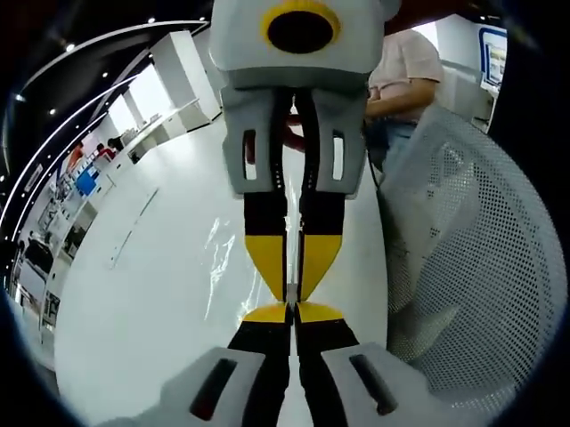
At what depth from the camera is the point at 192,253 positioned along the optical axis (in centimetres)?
28.2

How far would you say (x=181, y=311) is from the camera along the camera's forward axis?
0.21 m

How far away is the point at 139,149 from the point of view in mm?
2222

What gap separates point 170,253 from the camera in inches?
11.57

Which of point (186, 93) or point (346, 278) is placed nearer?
point (346, 278)

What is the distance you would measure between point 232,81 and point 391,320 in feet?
0.83

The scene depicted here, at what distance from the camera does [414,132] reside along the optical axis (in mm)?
196

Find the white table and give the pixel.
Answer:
(134,312)

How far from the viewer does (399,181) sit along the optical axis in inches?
9.07

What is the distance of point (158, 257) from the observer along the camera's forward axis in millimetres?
295

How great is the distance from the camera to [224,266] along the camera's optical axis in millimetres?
251

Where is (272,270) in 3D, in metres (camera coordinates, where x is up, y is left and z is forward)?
(-0.037, 0.013, 0.122)

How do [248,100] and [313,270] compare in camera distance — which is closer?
[248,100]

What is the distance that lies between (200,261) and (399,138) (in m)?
0.81

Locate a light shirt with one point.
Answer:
(405, 71)

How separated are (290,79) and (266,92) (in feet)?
0.05

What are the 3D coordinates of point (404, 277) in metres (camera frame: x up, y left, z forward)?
(-0.073, -0.134, 0.184)

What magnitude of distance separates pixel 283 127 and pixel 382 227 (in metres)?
0.19

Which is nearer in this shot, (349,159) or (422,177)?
(349,159)

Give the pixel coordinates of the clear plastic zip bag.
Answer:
(216,260)
